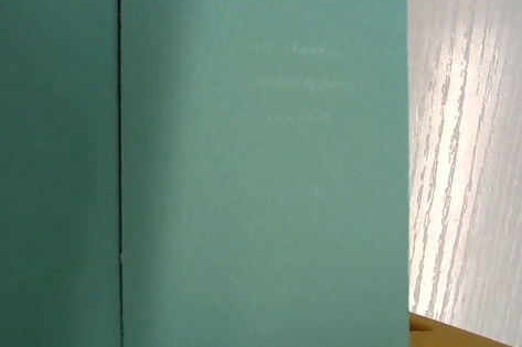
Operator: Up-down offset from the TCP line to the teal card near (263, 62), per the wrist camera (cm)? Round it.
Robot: 6 up
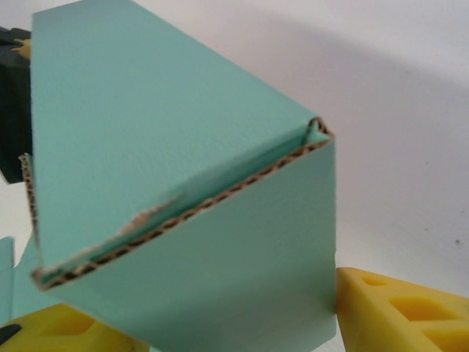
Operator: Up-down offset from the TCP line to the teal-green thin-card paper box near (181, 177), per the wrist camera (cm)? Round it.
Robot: 5 up
